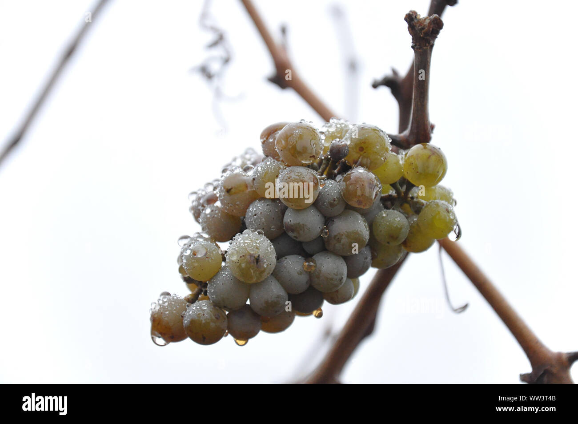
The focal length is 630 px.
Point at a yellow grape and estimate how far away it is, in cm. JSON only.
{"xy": [168, 318], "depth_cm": 16.5}
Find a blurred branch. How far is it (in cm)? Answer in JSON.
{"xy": [355, 328], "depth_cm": 22.3}
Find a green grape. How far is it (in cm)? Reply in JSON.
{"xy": [250, 256], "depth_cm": 15.4}
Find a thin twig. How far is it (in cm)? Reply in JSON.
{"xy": [514, 324], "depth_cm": 18.9}
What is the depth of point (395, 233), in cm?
16.6
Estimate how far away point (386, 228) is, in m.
0.166
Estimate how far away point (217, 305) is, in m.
0.164
